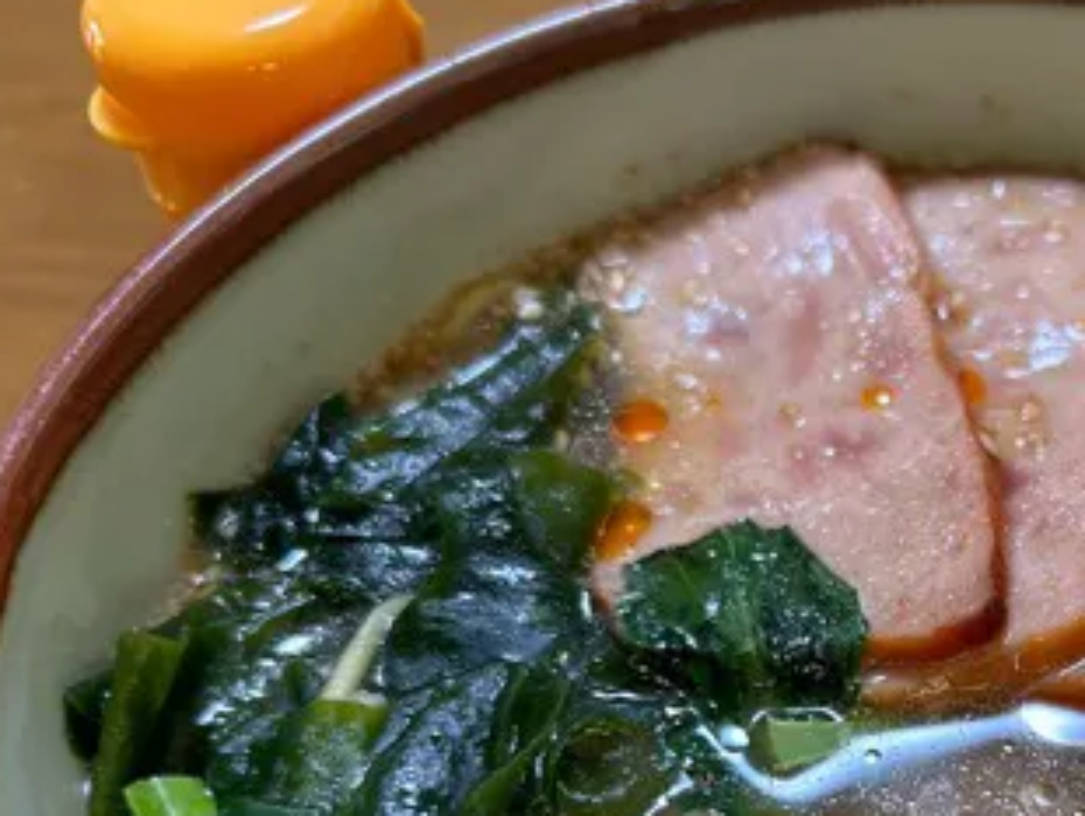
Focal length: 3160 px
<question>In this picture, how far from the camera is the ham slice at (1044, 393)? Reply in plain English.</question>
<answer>Depth: 12.7 inches.</answer>
